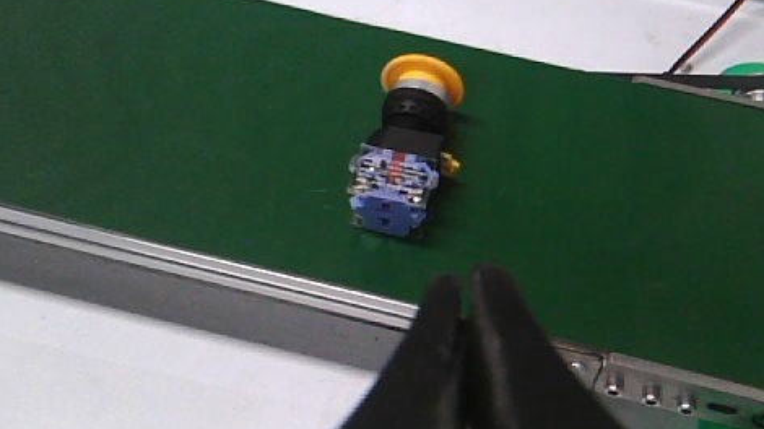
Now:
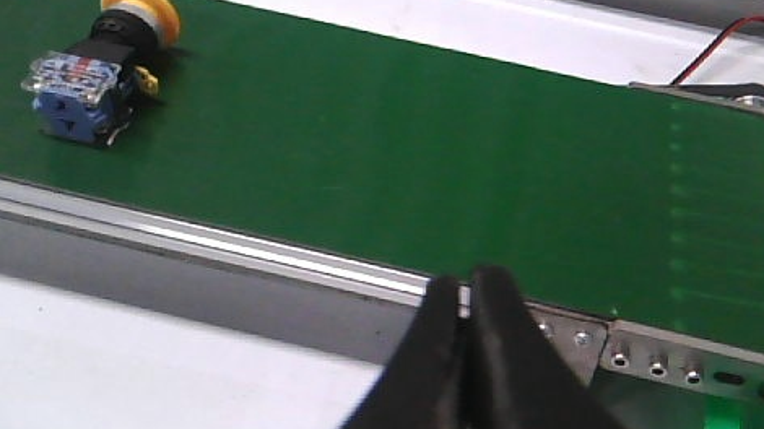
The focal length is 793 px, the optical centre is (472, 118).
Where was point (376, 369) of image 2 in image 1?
[376, 376]
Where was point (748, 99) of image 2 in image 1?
[759, 95]
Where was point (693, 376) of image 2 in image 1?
[686, 407]
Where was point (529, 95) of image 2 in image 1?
[530, 93]
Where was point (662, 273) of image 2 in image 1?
[660, 299]
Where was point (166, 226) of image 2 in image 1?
[161, 254]
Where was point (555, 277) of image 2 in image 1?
[551, 305]
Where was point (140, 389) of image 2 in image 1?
[147, 400]
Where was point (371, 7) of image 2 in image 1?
out of view
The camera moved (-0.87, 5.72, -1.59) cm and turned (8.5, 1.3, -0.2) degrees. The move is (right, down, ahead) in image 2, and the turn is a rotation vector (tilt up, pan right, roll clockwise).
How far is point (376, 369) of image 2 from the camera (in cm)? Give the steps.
Match in image 1: (376, 376)
Lens distortion: small
With the camera's turn undone = (376, 376) rotated by (-8.5, -1.3, 0.2) degrees = (350, 514)
Parallax in y = 514 - 369 = 145 px
Pixels from centre = 514 - 118 = 396 px
Depth = (focal length * move down - pixels from centre * move ahead) / parallax = (793 * 5.72 - 396 * (-1.59)) / 145 = (4535.96 - (-629.64)) / 145 = 5165.6 / 145 = 35.6 cm
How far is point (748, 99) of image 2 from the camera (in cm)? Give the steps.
Match in image 1: (759, 95)
Lens distortion: small
With the camera's turn undone = (759, 95) rotated by (-8.5, -1.3, 0.2) degrees = (741, 214)
Parallax in y = 214 - 99 = 115 px
Pixels from centre = 214 - 118 = 96 px
Depth = (focal length * move down - pixels from centre * move ahead) / parallax = (793 * 5.72 - 96 * (-1.59)) / 115 = (4535.96 - (-152.64)) / 115 = 4688.6 / 115 = 40.8 cm
